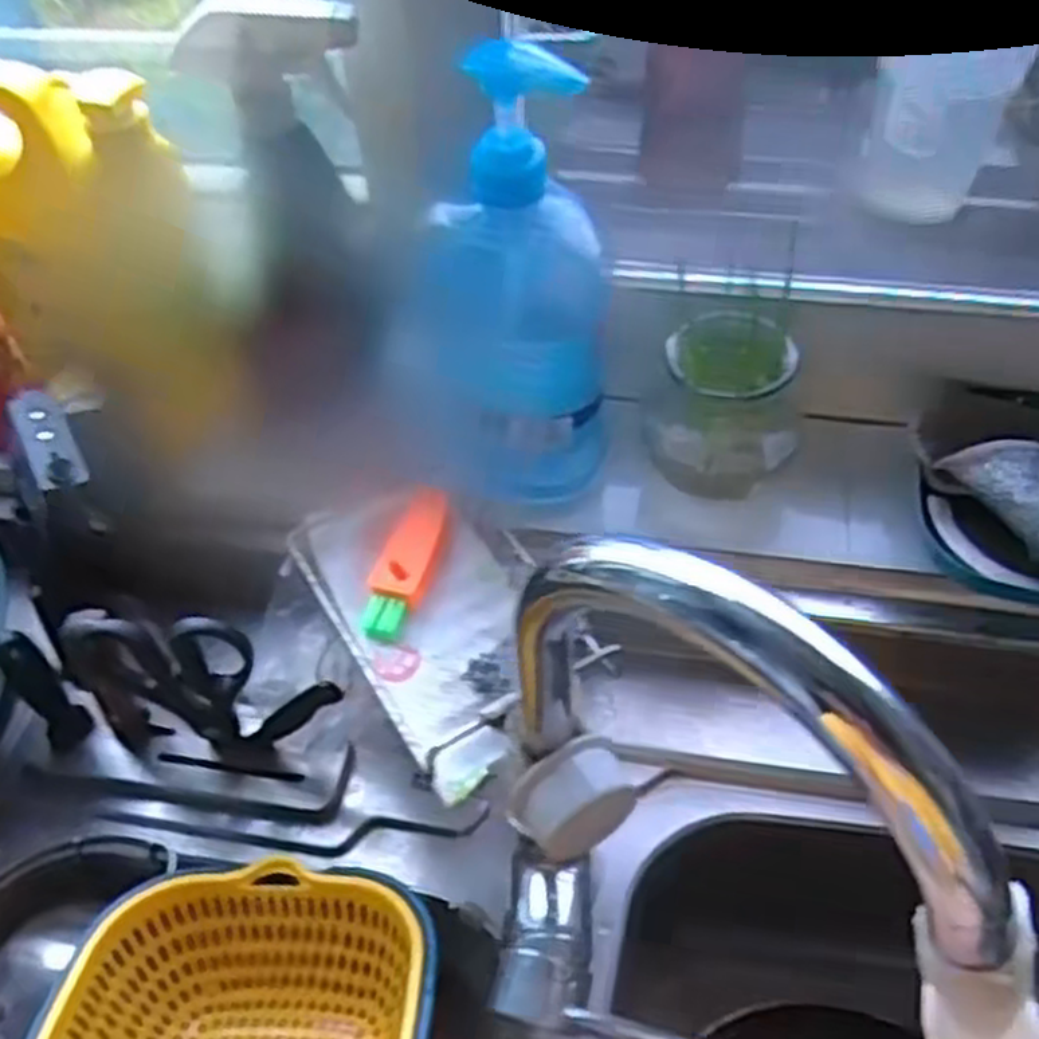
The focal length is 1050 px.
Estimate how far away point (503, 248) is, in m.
0.499
